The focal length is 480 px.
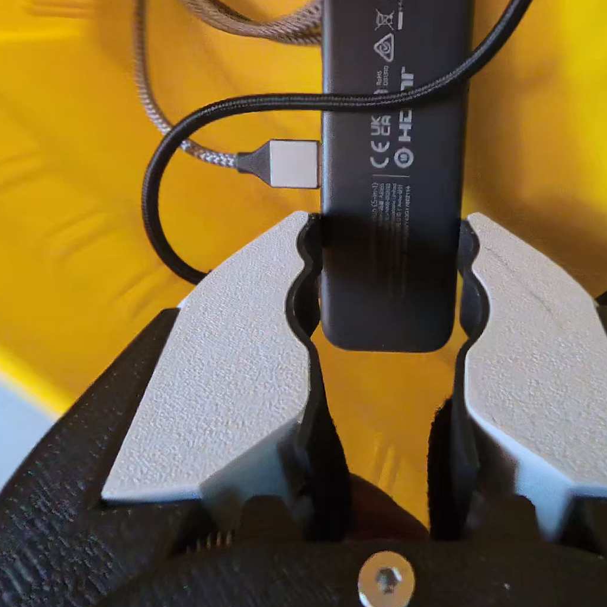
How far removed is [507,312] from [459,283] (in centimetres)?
8.5

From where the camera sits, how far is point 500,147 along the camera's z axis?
143 millimetres

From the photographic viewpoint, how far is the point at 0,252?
13.2 cm

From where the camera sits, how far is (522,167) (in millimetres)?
144

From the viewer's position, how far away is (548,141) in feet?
0.446

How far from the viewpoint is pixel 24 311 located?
0.128m

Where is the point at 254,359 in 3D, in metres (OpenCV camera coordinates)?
(-0.007, 0.008, 0.086)

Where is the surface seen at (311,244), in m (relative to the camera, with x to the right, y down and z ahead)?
(0.003, -0.016, 0.121)

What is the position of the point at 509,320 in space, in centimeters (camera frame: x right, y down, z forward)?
(3.9, 0.2, 8.4)

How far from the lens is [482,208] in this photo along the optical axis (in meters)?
0.157

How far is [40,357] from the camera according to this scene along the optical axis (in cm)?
12.6

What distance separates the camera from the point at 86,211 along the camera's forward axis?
149 mm

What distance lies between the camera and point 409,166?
0.120 meters
